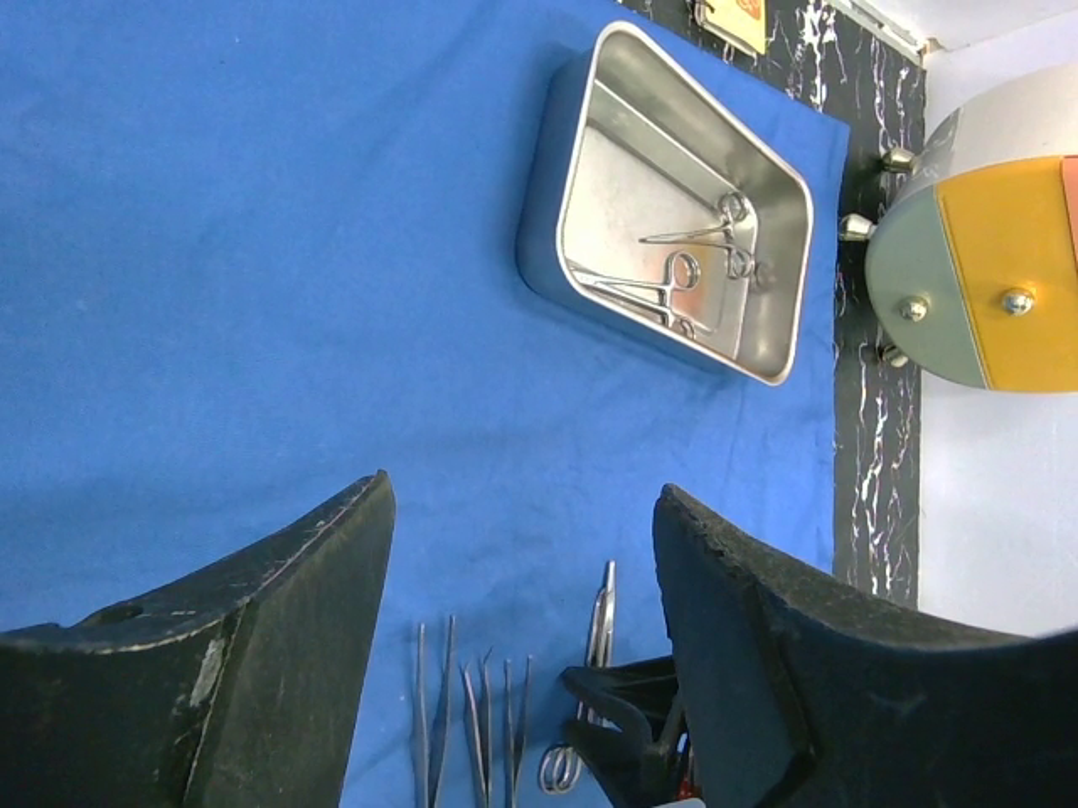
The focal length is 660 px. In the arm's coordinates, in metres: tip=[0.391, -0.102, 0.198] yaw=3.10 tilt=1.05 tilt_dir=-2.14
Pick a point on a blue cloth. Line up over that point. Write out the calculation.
Blue cloth: pixel (266, 302)
Going straight down, the gripper lands at: (255, 443)
Error right in the picture ≈ 0.006 m
Error up in the picture ≈ 0.061 m
Picture right, in the arm's axes = (cos(yaw), sin(yaw)) = (cos(3.10), sin(3.10)) = (-0.999, 0.042)
Picture up, in the arm's axes = (-sin(yaw), cos(yaw)) = (-0.042, -0.999)
Move = error right × picture right + error up × picture up = 0.006 × (-0.999, 0.042) + 0.061 × (-0.042, -0.999) = (-0.009, -0.061) m
Goal = tip + move = (0.391, -0.102) + (-0.009, -0.061) = (0.382, -0.163) m
Length of the move = √((-0.009)² + (-0.061)²) = 0.062 m
Lined up before the move (within 0.02 m)? 0.062 ≥ 0.02, so no
